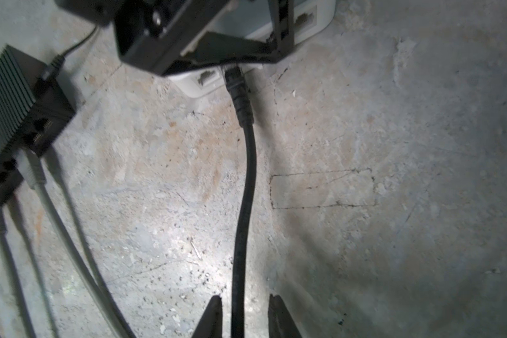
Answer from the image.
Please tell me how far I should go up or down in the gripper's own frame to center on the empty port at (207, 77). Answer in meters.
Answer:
Move the gripper 0.083 meters up.
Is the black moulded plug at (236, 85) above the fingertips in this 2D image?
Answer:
Yes.
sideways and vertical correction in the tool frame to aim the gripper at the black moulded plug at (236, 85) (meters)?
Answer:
You'd move 0.003 meters left and 0.080 meters up.
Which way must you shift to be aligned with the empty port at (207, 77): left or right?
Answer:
From what I can see, left.
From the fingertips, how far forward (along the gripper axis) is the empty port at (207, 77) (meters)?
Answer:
Around 0.089 meters forward.
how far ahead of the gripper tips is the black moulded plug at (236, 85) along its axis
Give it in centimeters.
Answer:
7.0 centimeters forward.
